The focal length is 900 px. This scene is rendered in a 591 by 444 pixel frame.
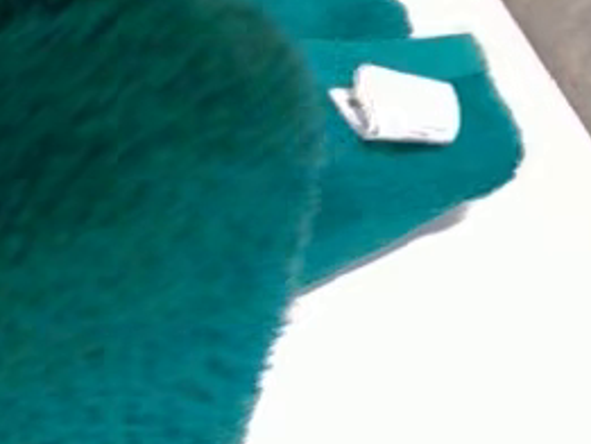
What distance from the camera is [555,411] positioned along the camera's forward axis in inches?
13.71

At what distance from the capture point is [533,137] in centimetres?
51.7

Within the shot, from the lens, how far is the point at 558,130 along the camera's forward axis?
56.7 cm

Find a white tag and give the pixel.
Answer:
(401, 105)

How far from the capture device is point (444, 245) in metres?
0.348

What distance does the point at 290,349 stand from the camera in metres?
0.247

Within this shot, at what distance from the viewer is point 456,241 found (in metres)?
0.358

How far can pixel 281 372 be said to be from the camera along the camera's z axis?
9.45 inches

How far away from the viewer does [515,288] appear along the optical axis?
377 millimetres

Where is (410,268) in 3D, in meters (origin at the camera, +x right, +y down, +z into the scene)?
(0.040, 0.016, 0.319)
